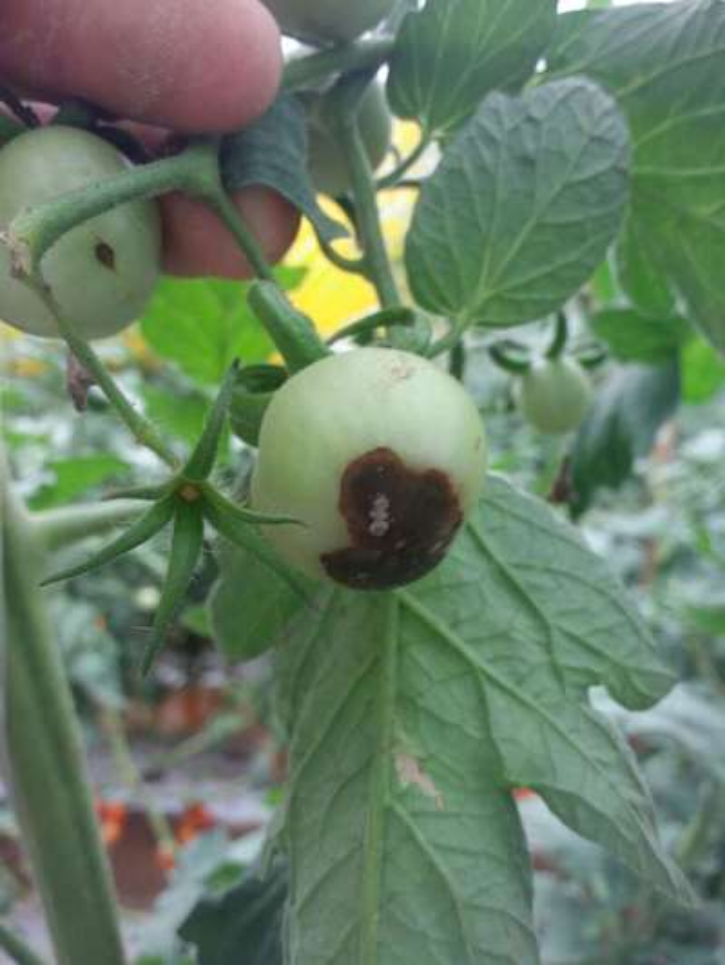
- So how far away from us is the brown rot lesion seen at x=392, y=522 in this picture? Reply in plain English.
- Along the camera's viewing axis, the brown rot lesion seen at x=392, y=522 is 22.3 centimetres out.
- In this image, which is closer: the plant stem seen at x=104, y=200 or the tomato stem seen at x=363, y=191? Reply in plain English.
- Between the plant stem seen at x=104, y=200 and the tomato stem seen at x=363, y=191, the one that comes first in depth is the plant stem.
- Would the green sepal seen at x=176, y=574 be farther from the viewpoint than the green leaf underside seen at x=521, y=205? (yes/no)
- no
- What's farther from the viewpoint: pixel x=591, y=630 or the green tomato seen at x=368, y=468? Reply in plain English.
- Comparing how far pixel x=591, y=630 and the green tomato seen at x=368, y=468 are from the camera, the farther is pixel x=591, y=630.
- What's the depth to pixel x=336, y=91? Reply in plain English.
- Seen from the camera, pixel x=336, y=91 lies at a depth of 28.2 centimetres.
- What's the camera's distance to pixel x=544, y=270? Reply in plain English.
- The camera sees pixel x=544, y=270 at a depth of 25.9 centimetres.
